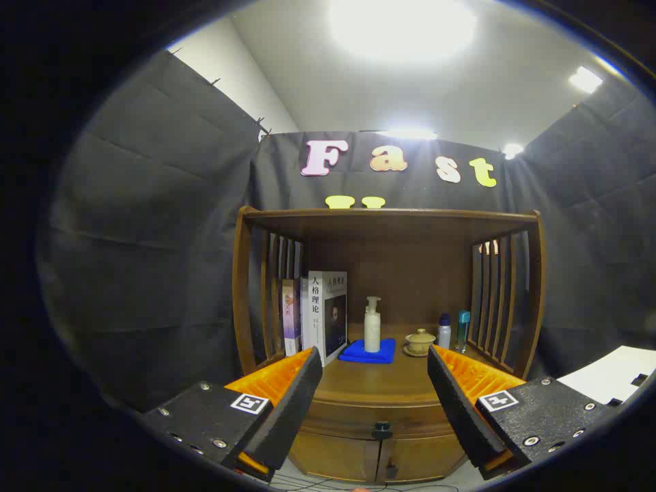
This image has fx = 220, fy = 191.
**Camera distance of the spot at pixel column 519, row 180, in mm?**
I'd estimate 953 mm.

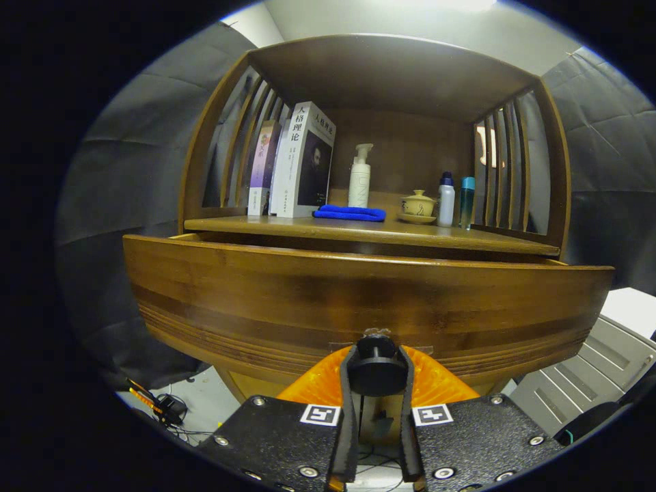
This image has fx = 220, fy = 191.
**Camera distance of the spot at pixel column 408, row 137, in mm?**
I'd estimate 514 mm.

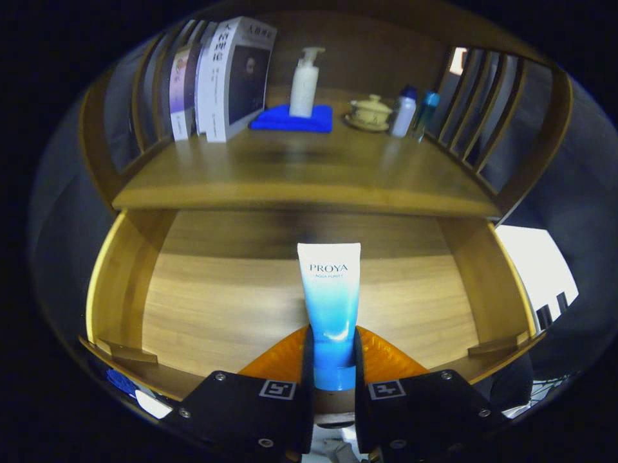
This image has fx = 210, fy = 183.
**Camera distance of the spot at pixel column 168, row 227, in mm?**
I'd estimate 275 mm.

